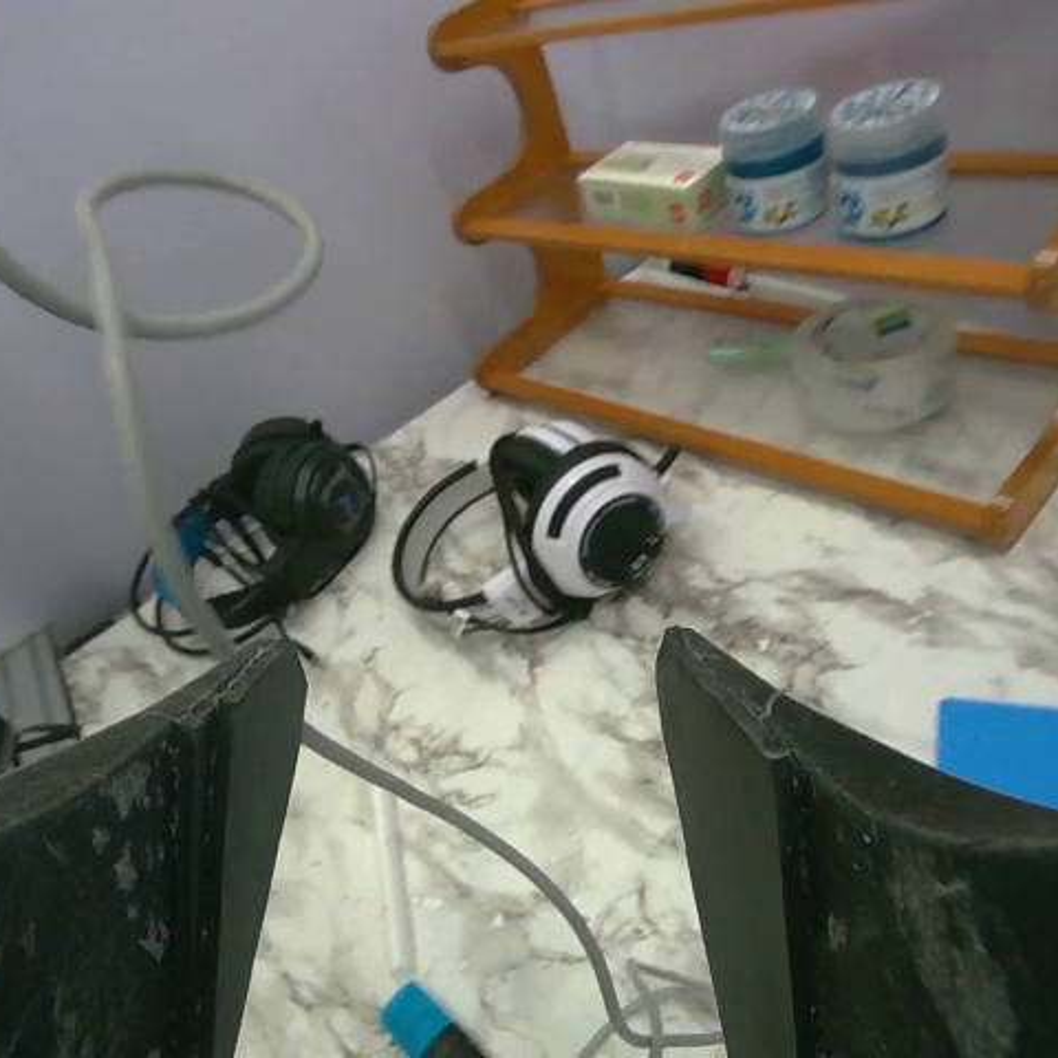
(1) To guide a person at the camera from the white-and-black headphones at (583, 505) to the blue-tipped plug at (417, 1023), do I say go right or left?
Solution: left
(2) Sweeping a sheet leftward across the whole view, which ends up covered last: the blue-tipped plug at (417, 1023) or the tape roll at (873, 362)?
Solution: the blue-tipped plug
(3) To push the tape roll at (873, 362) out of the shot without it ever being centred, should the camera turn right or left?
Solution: left
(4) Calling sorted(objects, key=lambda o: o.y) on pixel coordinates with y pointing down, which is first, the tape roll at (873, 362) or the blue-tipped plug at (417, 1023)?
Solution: the tape roll
